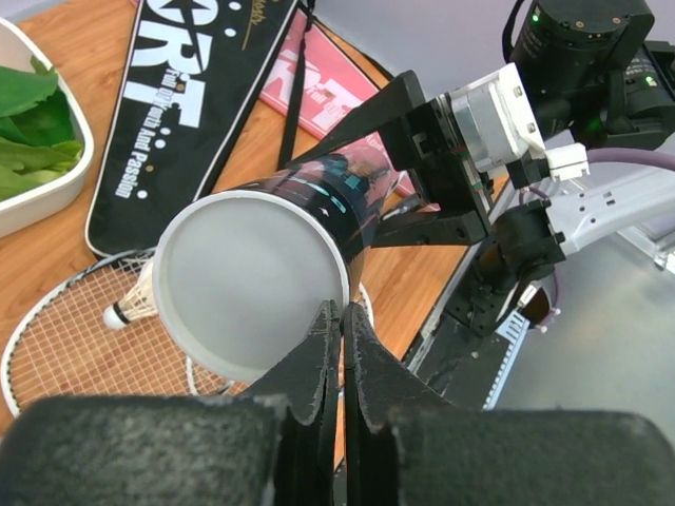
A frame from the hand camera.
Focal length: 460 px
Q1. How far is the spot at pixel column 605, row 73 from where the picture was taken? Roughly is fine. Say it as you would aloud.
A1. Two hundred ninety-eight millimetres

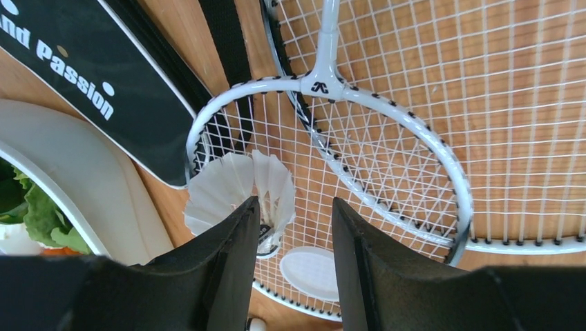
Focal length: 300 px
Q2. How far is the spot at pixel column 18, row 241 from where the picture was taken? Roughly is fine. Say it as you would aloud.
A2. Four hundred nineteen millimetres

